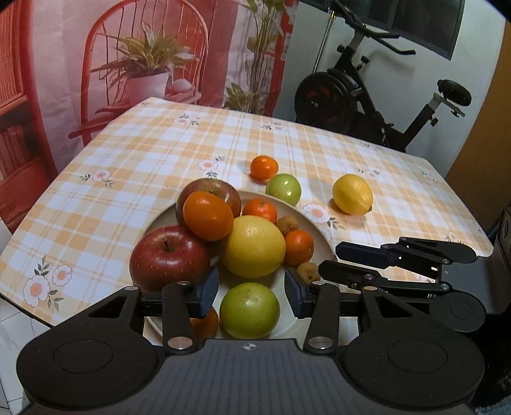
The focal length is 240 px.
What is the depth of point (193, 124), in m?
0.454
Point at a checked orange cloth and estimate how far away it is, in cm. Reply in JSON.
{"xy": [153, 153], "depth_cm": 35.9}
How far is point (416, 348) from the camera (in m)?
0.048
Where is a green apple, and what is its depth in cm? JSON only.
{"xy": [249, 310], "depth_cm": 14.7}
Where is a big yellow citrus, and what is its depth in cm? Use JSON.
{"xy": [253, 246], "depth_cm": 18.9}
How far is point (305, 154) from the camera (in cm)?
43.5
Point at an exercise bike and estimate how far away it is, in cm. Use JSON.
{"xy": [361, 96], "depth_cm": 114.6}
